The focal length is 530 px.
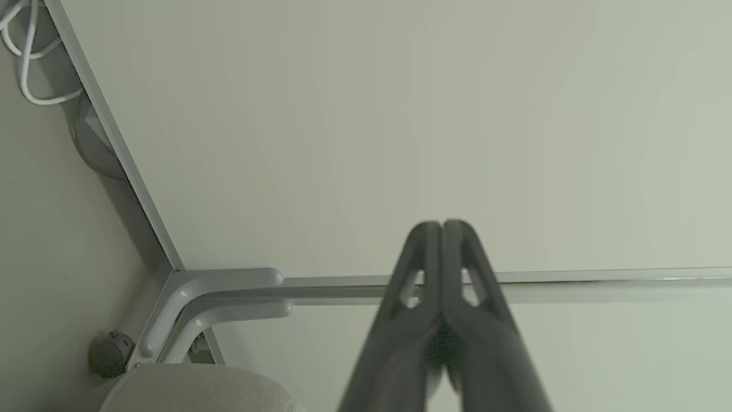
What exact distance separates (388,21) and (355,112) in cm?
13.0

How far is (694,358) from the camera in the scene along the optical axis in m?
0.91

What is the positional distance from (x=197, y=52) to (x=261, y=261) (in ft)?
1.13

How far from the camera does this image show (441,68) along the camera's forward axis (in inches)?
25.79

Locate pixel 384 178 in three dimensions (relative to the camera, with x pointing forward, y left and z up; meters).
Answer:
(0.763, -0.029, 0.040)

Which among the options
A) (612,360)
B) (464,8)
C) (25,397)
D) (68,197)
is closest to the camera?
(464,8)

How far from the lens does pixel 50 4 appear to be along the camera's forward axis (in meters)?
0.67

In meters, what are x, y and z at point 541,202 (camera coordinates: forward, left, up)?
(0.756, -0.260, 0.006)

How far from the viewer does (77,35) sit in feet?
2.27

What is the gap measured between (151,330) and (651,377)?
2.951 ft

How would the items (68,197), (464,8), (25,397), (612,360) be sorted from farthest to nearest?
(612,360) > (68,197) > (25,397) > (464,8)

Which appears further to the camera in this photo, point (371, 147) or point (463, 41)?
point (371, 147)

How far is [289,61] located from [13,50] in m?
0.33

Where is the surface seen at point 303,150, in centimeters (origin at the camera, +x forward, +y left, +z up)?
(75.3, 8.3, 7.7)

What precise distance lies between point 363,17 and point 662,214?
1.692ft

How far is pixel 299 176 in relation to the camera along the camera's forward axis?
77.8 cm

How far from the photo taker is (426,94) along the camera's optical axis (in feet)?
2.22

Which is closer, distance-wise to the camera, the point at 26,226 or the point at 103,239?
the point at 26,226

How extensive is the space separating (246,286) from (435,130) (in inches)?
16.89

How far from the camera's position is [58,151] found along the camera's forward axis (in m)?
0.78

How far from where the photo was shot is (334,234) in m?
0.84

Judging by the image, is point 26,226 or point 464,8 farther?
point 26,226

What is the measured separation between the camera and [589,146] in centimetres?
69.1
